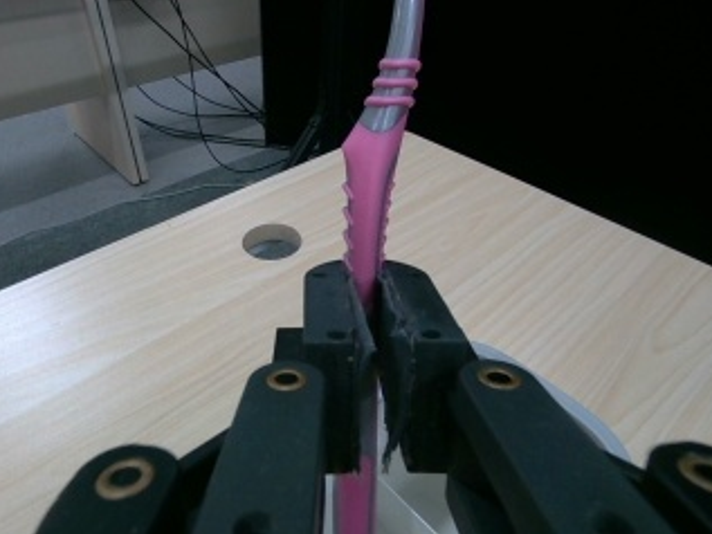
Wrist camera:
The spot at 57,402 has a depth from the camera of 0.276 meters.
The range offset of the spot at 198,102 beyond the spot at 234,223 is 1.523 meters.
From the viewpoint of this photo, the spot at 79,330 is 0.318 meters away.
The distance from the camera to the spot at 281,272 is 0.379 meters.
